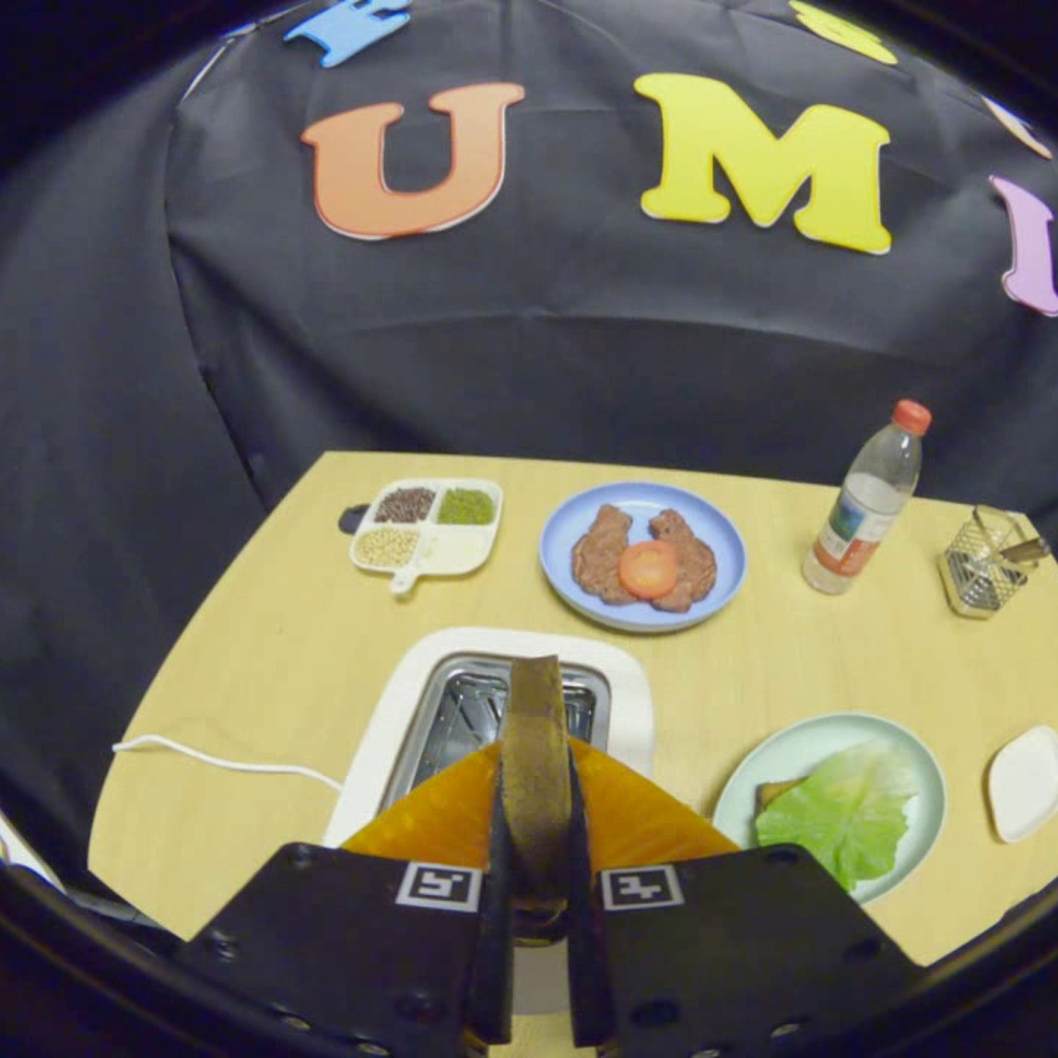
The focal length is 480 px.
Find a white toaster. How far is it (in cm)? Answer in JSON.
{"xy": [623, 691], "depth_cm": 19.3}
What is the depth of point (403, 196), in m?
0.45
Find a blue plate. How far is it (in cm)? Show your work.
Pixel: (572, 515)
Opposite edges: (541, 557), (747, 557)
Size in the image = 747 − 541 = 206 px
Real size ≈ 20.9 cm
Distance = focal length × real size ÷ size in the image = 480 × 20.9 ÷ 206 = 48.7 cm
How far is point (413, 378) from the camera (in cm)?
65.2
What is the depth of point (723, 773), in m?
0.29
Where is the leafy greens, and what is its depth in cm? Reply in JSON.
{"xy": [844, 808], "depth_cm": 22.9}
